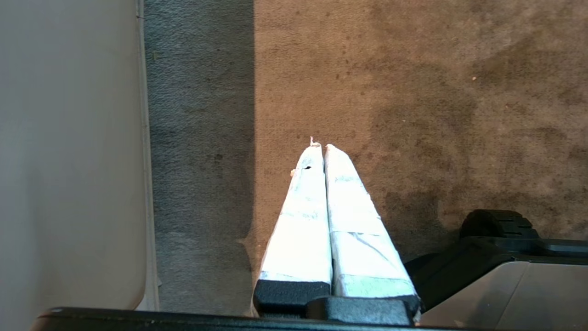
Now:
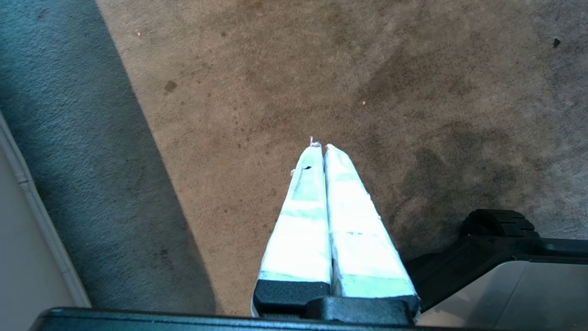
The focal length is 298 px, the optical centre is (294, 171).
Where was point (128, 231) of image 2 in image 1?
[191, 123]
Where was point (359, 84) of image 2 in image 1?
[476, 58]
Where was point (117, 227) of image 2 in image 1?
[180, 115]
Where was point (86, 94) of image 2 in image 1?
out of view
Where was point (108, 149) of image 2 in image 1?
[203, 32]
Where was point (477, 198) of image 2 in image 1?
[541, 210]
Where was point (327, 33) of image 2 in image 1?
out of view
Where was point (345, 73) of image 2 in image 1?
[467, 42]
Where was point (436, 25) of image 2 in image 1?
[574, 27]
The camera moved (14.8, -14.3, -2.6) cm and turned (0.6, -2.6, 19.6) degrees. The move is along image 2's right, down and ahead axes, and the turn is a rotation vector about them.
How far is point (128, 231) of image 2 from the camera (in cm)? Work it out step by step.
In image 1: (191, 123)
Lens distortion: small
Corrected for the turn = (191, 123) rotated by (-0.6, 2.6, -19.6) degrees = (196, 161)
Shift in y = 161 - 231 = -70 px
Pixels from centre = 161 - 171 = -10 px
Depth = (focal length * move down - pixels from centre * move ahead) / shift = (298 * (-14.3) - (-10) * (-2.6)) / (-70) = (-4261.4 - 26) / (-70) = -4287.4 / (-70) = 61.2 cm
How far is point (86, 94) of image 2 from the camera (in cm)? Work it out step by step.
In image 1: out of view, so can't triangulate
Depth ≈ 57.2 cm
